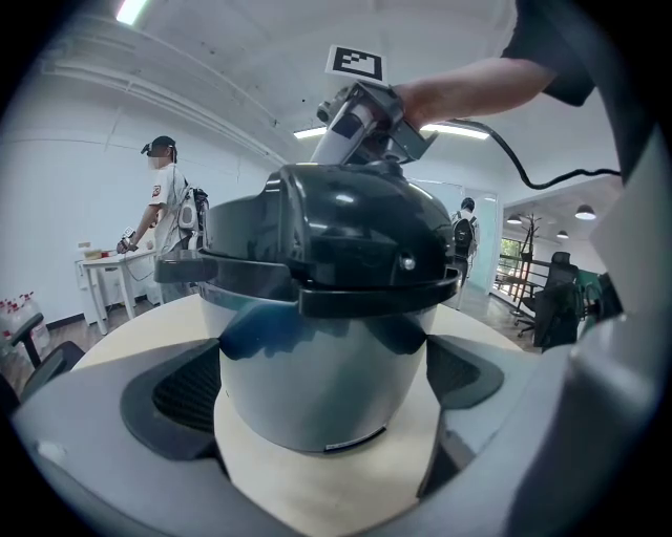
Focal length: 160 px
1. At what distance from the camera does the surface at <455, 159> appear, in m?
2.683 m
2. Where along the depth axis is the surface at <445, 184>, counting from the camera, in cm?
289.6 cm
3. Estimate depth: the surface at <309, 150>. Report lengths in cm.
357.5 cm
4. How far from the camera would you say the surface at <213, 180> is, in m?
2.310 m
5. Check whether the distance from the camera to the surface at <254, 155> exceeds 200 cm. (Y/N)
Y
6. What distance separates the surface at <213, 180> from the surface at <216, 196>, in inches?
12.0 in
